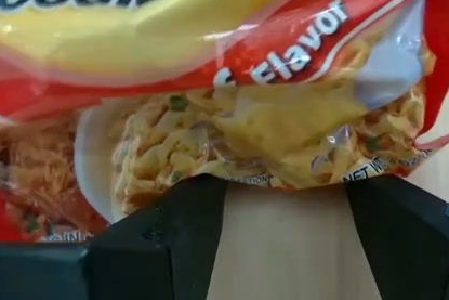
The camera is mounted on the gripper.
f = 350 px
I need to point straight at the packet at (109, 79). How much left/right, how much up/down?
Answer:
1.4in left; 1.5in up
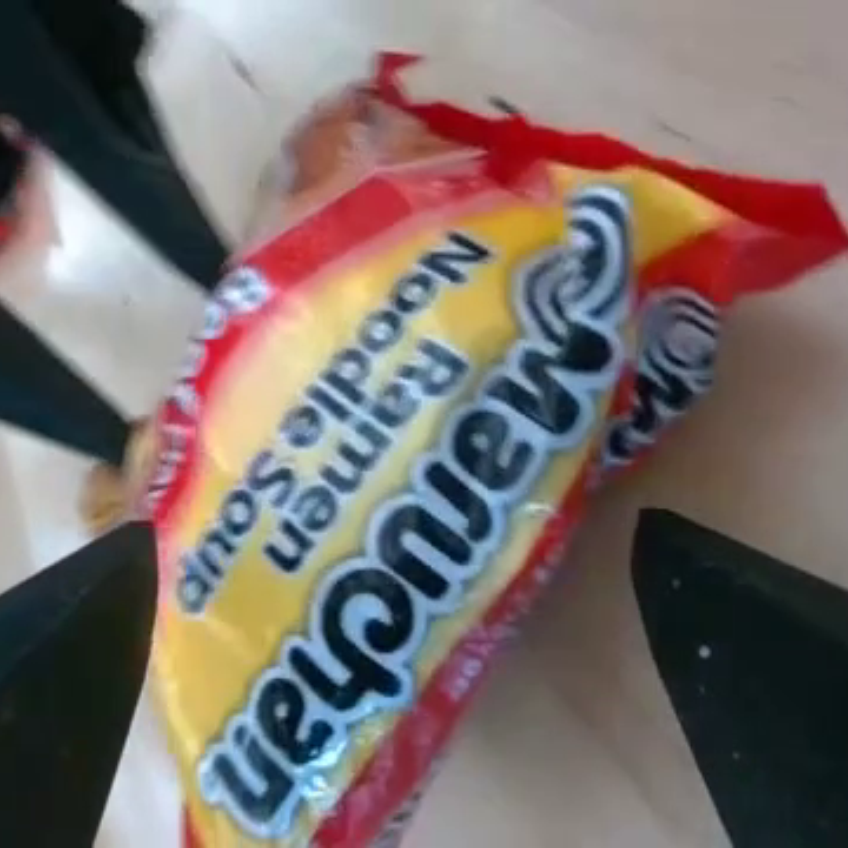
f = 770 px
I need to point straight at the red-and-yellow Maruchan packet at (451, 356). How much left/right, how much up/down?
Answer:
0.3in right; 1.1in up
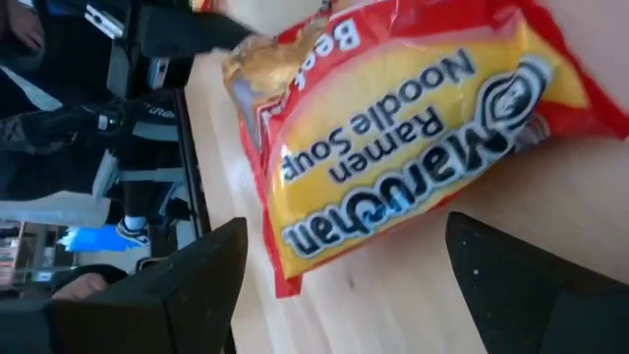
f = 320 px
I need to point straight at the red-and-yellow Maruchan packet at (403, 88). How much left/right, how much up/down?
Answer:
0.6in right; 1.9in up
